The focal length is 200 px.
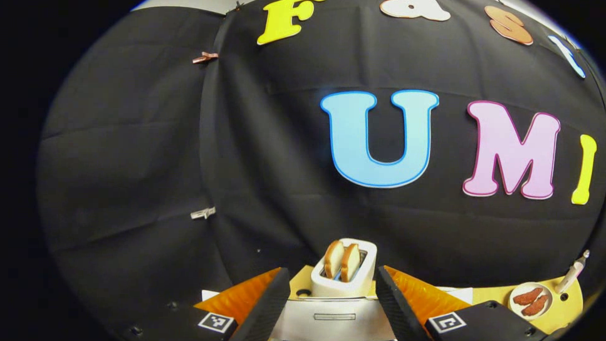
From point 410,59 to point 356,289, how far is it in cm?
65.8

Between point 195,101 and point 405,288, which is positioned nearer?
point 405,288

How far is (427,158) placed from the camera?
0.45 metres

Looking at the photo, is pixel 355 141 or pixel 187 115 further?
pixel 187 115

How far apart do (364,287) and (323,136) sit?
462 mm

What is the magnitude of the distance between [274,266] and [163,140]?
0.72m

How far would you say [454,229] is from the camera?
433 millimetres

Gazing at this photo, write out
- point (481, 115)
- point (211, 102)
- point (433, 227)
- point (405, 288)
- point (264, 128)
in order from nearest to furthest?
point (405, 288) < point (481, 115) < point (433, 227) < point (264, 128) < point (211, 102)

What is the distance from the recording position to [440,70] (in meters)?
0.38

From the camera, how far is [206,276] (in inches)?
27.56

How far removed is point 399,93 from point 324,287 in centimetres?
56.4

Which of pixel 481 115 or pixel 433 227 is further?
pixel 433 227

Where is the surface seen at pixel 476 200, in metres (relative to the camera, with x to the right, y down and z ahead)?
(0.474, 0.083, 0.394)

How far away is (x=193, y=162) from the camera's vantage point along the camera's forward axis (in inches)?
28.48

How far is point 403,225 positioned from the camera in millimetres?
504

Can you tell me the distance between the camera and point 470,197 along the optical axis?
40.2 centimetres

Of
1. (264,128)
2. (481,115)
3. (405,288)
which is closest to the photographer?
(405,288)

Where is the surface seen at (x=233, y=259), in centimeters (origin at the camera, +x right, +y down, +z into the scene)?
(-32.8, 44.2, 78.7)

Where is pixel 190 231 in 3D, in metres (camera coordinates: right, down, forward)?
(-0.465, 0.263, 0.685)

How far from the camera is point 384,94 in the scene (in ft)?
1.52

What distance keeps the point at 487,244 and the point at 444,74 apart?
586 millimetres

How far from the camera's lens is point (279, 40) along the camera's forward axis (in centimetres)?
55.9

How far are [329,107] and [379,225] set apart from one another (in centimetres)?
41.3
